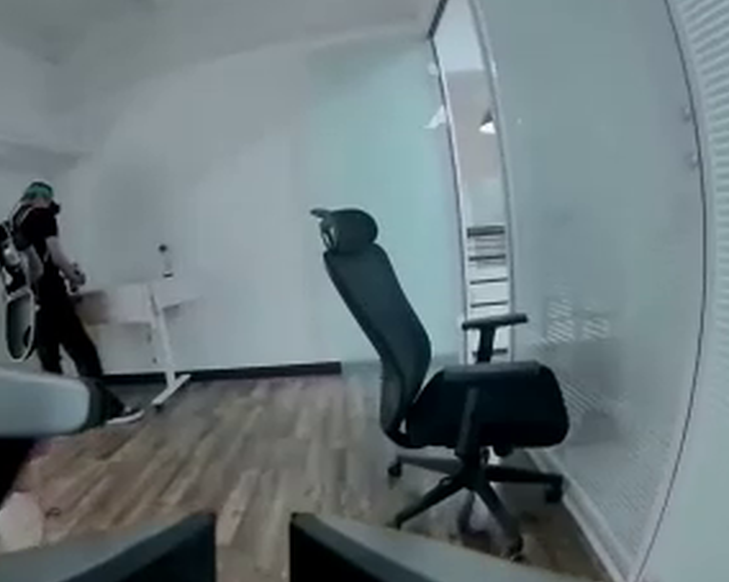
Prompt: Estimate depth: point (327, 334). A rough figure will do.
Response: 2.8 meters.

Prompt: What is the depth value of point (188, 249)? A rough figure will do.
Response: 2.6 meters.

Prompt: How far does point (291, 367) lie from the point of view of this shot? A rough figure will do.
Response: 2.8 meters.

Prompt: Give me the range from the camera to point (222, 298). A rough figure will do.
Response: 2.7 meters.

